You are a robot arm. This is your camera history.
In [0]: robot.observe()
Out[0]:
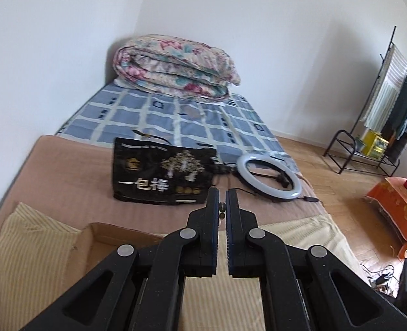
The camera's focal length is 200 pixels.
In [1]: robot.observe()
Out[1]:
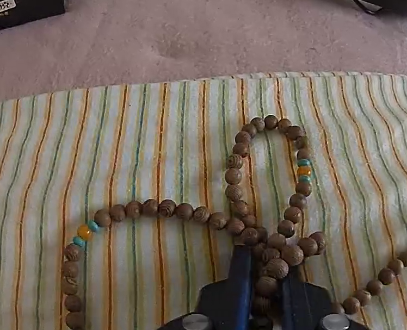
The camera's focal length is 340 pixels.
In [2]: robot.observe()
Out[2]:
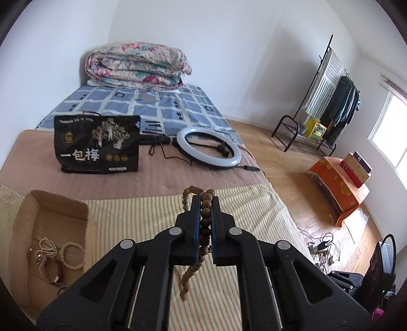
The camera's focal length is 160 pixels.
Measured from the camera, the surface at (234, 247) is 6.8 cm away.
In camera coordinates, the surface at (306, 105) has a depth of 149.5 cm.
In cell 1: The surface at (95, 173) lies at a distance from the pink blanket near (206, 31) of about 11.4 cm.
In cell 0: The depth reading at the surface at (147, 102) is 93.8 cm.
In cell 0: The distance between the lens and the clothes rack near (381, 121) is 146.7 cm.
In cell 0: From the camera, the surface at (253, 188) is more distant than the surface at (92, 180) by 14.0 cm.
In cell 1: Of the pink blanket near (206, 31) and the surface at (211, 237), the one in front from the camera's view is the surface at (211, 237).
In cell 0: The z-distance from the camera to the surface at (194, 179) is 46.3 cm.
